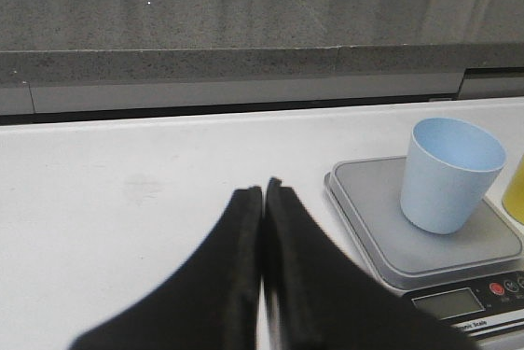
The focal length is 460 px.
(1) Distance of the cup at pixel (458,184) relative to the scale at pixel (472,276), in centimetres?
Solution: approximately 8.7 cm
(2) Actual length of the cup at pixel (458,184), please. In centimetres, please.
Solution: approximately 10.0 cm
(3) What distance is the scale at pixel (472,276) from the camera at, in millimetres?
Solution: approximately 388 mm
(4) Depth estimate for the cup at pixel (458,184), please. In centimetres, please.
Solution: approximately 36.4 cm
